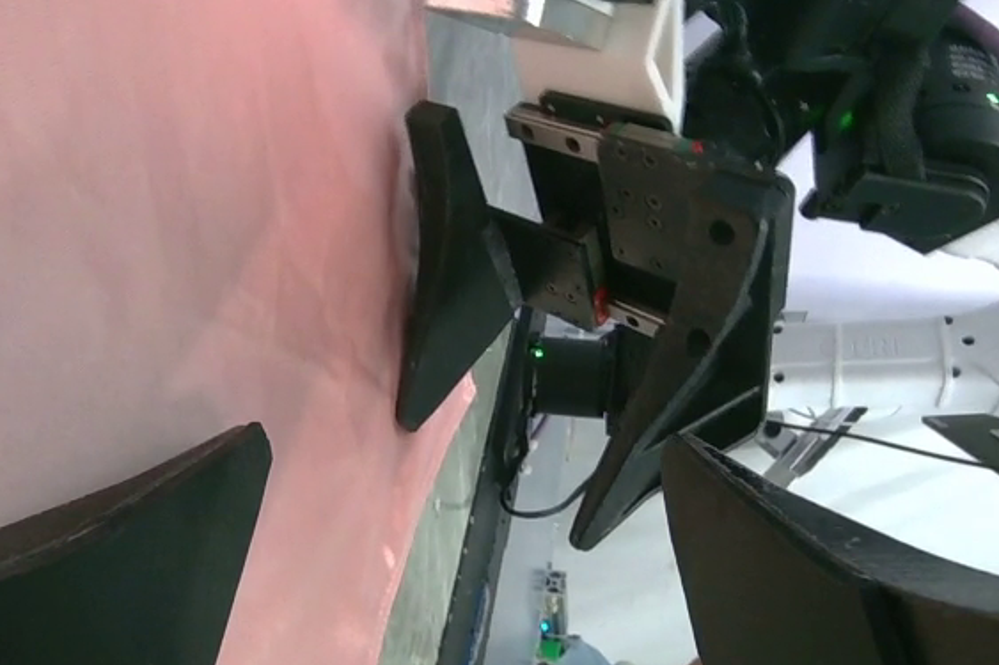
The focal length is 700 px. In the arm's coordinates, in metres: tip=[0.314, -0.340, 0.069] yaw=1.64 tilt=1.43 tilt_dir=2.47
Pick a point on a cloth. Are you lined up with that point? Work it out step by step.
Cloth: pixel (167, 234)
Going straight down, the gripper lands at: (224, 432)
Gap right in the image ≈ -0.022 m
Gap up in the image ≈ 0.043 m
Image right, in the arm's axes = (cos(yaw), sin(yaw)) = (cos(1.64), sin(1.64)) = (-0.069, 0.998)
Image up, in the arm's axes = (-sin(yaw), cos(yaw)) = (-0.998, -0.069)
Move = gap right × image right + gap up × image up = -0.022 × (-0.069, 0.998) + 0.043 × (-0.998, -0.069) = (-0.041, -0.025) m
New position = tip + move = (0.314, -0.340) + (-0.041, -0.025) = (0.273, -0.365) m
Length of the move = √((-0.041)² + (-0.025)²) = 0.048 m
Lined up (within 0.02 m)? 0.048 ≥ 0.02, so no
